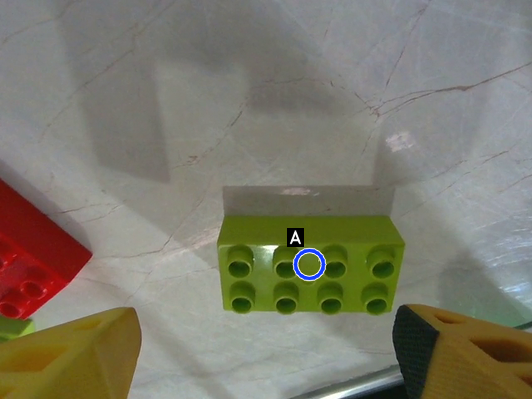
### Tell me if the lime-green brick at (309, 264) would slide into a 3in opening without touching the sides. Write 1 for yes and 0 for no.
1

